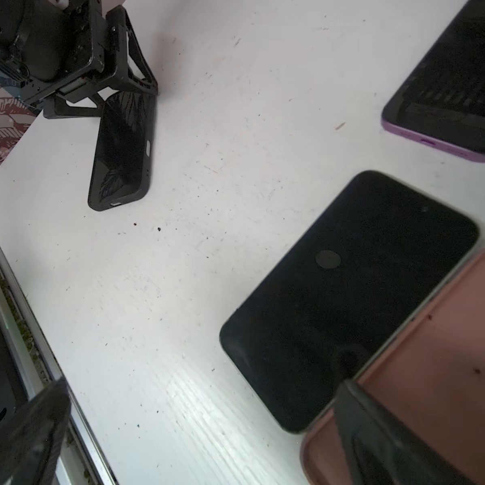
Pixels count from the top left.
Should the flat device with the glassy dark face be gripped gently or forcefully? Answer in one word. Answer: Gently
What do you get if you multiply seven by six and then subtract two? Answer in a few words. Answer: Forty
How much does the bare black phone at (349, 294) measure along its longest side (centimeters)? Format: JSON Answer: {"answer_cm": 14.6}
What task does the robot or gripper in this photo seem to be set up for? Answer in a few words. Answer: Picking up or sorting phones
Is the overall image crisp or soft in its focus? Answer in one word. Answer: Soft
